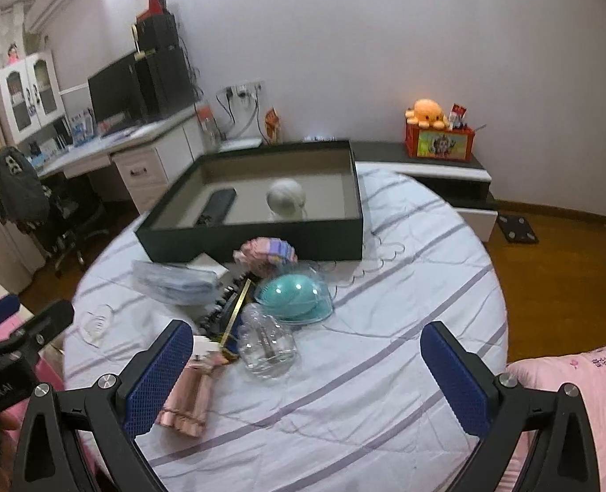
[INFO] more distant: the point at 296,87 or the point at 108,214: The point at 108,214
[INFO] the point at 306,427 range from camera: 17 cm
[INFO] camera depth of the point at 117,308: 27 cm
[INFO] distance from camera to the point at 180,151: 121 cm
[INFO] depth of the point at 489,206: 105 cm
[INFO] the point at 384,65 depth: 110 cm
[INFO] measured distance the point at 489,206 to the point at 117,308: 137 cm
